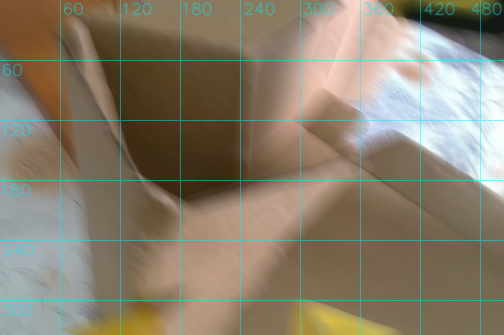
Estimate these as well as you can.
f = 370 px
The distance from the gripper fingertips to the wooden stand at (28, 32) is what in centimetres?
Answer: 26.8 cm
